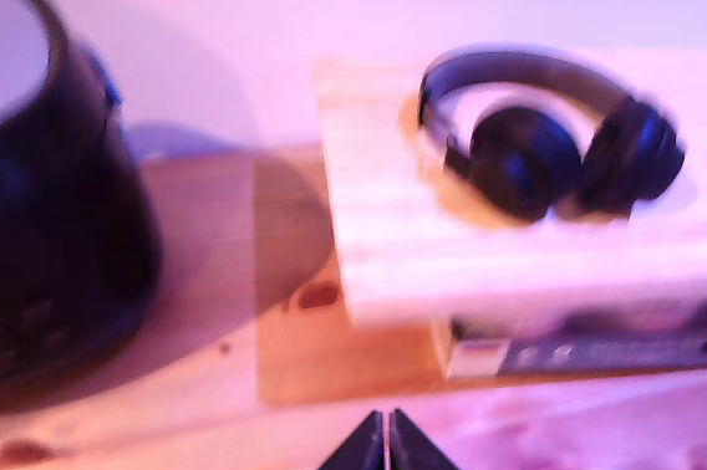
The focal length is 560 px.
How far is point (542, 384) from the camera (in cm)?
45.4
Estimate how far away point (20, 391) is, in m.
0.412
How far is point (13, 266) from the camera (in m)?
0.326
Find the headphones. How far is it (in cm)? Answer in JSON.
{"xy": [550, 138], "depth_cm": 33.1}
